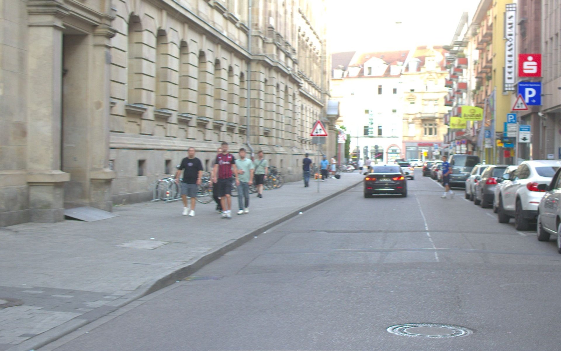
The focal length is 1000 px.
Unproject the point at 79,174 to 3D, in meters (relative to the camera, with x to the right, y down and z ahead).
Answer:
(-4.53, 0.05, 22.80)

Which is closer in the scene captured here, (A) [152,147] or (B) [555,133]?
(A) [152,147]

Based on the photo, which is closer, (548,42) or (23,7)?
(23,7)

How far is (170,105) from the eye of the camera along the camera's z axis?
1343 inches

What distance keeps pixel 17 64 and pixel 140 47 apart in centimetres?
1210

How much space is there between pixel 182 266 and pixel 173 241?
375cm

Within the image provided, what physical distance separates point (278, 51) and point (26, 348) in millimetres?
47340

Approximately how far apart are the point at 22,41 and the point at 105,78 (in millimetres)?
4160

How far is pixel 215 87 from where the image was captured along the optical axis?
40.8 m

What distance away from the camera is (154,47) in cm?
3110

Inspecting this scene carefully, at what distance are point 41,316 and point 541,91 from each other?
45.6 meters

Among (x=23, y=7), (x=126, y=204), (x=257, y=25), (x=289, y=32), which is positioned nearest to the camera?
(x=23, y=7)

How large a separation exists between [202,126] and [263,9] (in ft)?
48.4

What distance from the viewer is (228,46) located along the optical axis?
1696 inches

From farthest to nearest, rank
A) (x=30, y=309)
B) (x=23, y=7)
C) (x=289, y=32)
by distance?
(x=289, y=32)
(x=23, y=7)
(x=30, y=309)

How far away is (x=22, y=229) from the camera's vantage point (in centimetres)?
1811

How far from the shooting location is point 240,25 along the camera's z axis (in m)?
46.3

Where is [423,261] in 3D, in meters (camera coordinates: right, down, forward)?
(2.22, 1.36, 15.28)

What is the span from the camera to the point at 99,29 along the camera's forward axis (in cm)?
2272

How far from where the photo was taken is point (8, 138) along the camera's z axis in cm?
1848

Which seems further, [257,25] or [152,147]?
[257,25]

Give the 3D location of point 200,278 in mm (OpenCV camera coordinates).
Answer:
(-1110, 1489, 14163)

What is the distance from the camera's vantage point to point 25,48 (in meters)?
19.1
